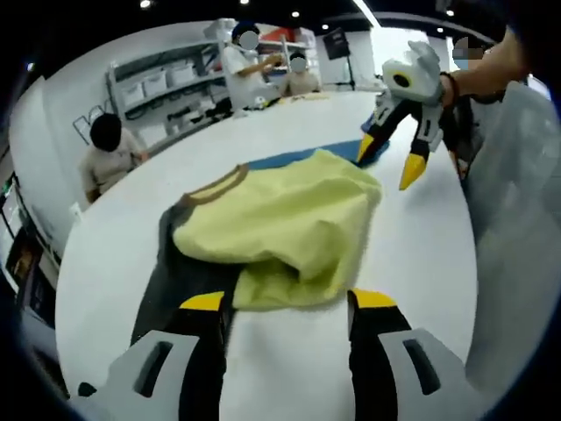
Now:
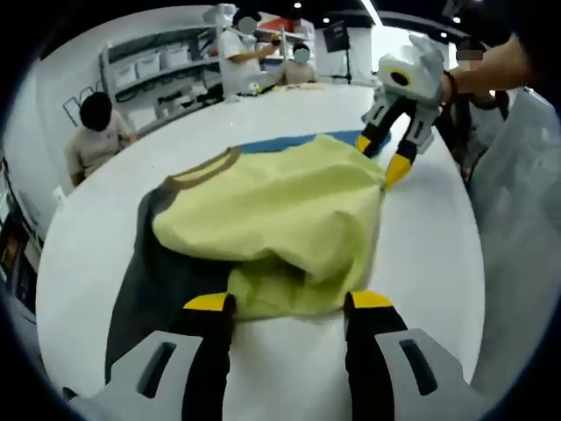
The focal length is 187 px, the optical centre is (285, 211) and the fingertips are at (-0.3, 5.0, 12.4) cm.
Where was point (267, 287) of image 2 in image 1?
[270, 284]
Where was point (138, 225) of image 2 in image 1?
[160, 239]
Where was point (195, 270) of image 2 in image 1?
[213, 273]
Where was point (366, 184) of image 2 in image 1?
[355, 194]
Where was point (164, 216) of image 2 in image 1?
[184, 229]
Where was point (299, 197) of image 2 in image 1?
[297, 208]
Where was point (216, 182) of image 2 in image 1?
[228, 199]
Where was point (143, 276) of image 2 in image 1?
[167, 281]
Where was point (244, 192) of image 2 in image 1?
[253, 208]
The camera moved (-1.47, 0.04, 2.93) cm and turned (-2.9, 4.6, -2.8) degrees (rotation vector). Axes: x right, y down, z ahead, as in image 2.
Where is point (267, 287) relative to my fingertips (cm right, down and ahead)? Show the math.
In image 1: (270, 284)
Lens distortion: small
Corrected for the turn = (270, 284) rotated by (2.9, -4.6, 2.8) degrees = (252, 273)
Parallax in x = 252 - 267 = -15 px
Pixels from centre = 252 - 285 = -33 px
Depth = (focal length · move right - pixels from centre · move ahead) / parallax = (187 · (-1.47) - (-33) · 2.93) / (-15) = (-274.89 - (-96.69)) / (-15) = -178.2 / (-15) = 11.9 cm
Right of the camera ≈ -1.2 cm
Down from the camera ≈ 5.1 cm
Offset = (right, down, depth) - fingertips = (-1.2, 5.1, 11.9) - (-0.3, 5.0, 12.4) = (-0.9, 0.1, -0.5) cm
Between the fingers? yes
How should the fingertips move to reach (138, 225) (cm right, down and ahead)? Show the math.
In image 1: (160, 239)
Lens distortion: too large to triangulate
Depth ≈ 17.7 cm
Right of the camera ≈ -17.9 cm
Down from the camera ≈ 1.7 cm
Offset = (right, down, depth) - fingertips = (-17.9, 1.7, 17.7) - (-0.3, 5.0, 12.4) = (-17.6, -3.3, 5.3) cm
Between the fingers? no
